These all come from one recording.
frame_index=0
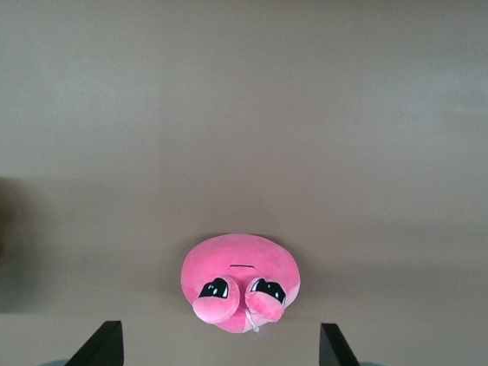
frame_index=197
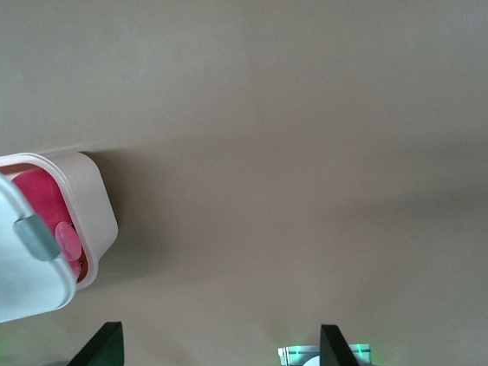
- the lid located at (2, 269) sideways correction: Left 29.9 cm
